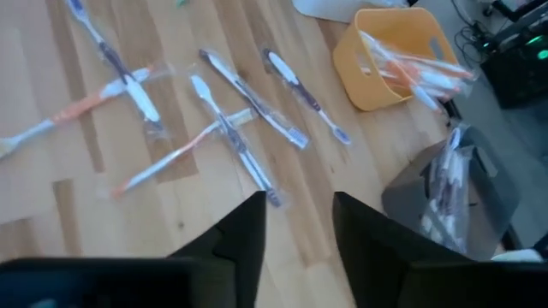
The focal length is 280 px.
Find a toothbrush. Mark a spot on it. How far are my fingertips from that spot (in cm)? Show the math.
Where the fingertips would meet: pixel (301, 201), depth ~ 10.9 cm
Toothbrush: pixel (284, 71), depth ~ 40.0 cm
Ahead = object depth - fingertip depth = 40.0 - 10.9 = 29.1 cm
Right of the fingertips ~ 0.4 cm
Down from the fingertips ~ -13.8 cm
Total distance = sqrt(ahead**2 + right**2 + down**2) = sqrt(29.1**2 + 0.4**2 + (-13.8)**2) = 32.2 cm
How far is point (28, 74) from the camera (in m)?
0.274
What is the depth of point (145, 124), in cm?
30.5
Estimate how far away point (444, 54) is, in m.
0.479
